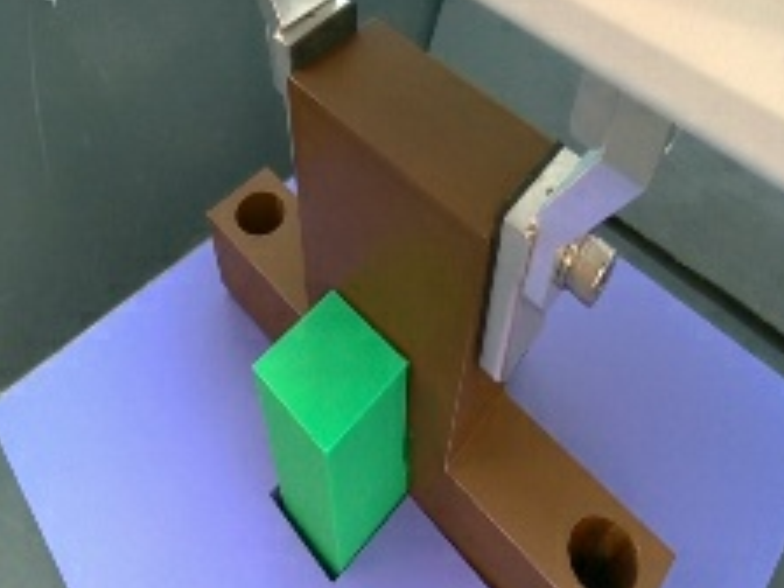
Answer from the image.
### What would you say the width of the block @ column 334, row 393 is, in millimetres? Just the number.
39

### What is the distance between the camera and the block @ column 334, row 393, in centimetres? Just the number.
14.1

